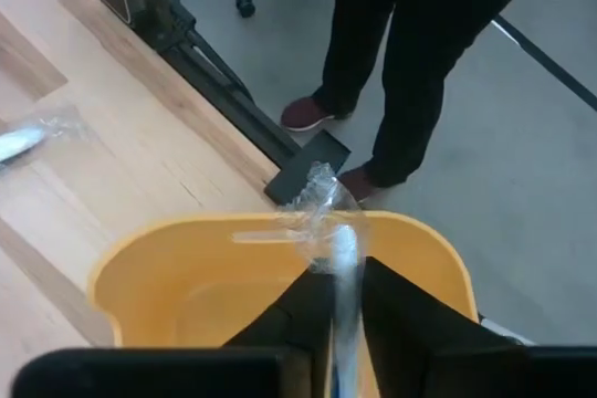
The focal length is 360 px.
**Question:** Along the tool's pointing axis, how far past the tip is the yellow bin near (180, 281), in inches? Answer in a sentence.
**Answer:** The yellow bin near (180, 281) lies ahead of the gripper tips, along the gripper axis, by 2.5 inches.

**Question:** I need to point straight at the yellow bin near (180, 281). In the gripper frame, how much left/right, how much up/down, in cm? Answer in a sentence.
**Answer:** Aligning the claw with the yellow bin near (180, 281) in the end effector's frame takes 8.0 centimetres left and 4.7 centimetres down.

